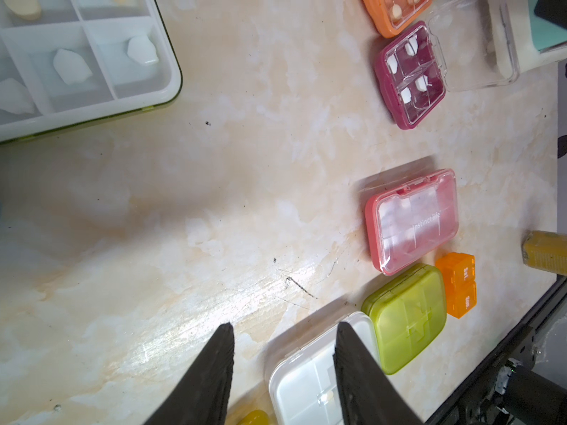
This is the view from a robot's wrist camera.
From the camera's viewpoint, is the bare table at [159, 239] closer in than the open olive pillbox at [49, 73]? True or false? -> false
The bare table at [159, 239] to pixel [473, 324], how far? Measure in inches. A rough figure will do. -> approximately 16 in
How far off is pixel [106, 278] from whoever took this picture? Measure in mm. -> approximately 130 mm
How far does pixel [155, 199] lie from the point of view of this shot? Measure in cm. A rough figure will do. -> approximately 14 cm
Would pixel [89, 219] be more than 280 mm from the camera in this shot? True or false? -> false
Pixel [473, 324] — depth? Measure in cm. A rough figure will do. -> approximately 33 cm
